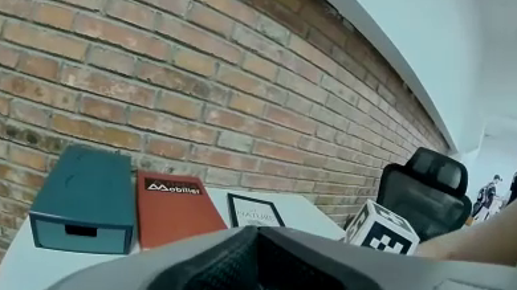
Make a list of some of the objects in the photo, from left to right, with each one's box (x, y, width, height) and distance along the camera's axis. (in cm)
- teal storage box: [29, 146, 106, 108], 24.2 cm
- red book: [137, 169, 90, 80], 37.2 cm
- black framed sign: [227, 193, 58, 35], 51.7 cm

